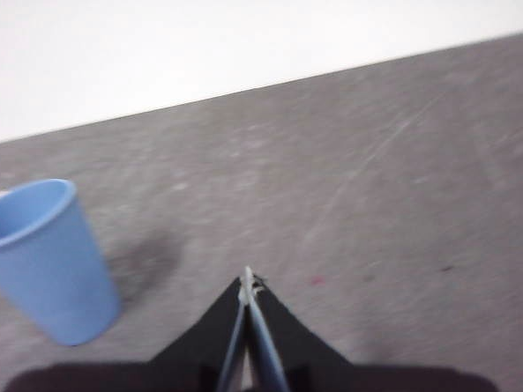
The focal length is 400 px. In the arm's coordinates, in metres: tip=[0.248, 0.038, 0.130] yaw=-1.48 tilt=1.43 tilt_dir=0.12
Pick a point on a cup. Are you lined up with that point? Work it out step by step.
Cup: pixel (42, 259)
Where the gripper would land if lowered straight down: below the image
Gap right in the image: about -0.138 m
Gap up in the image: about 0.098 m
Image right, in the arm's axes = (cos(yaw), sin(yaw)) = (cos(-1.48), sin(-1.48)) = (0.091, -0.996)
Image up, in the arm's axes = (-sin(yaw), cos(yaw)) = (0.996, 0.091)
Move = gap right * image right + gap up * image up = -0.138 * (0.091, -0.996) + 0.098 * (0.996, 0.091) = (0.085, 0.146) m
Target = tip + move = (0.248, 0.038) + (0.085, 0.146) = (0.333, 0.184) m
Length of the move = sqrt(0.085^2 + 0.146^2) = 0.169 m
Lined up (within 0.02 m)? 0.169 >= 0.02, so no
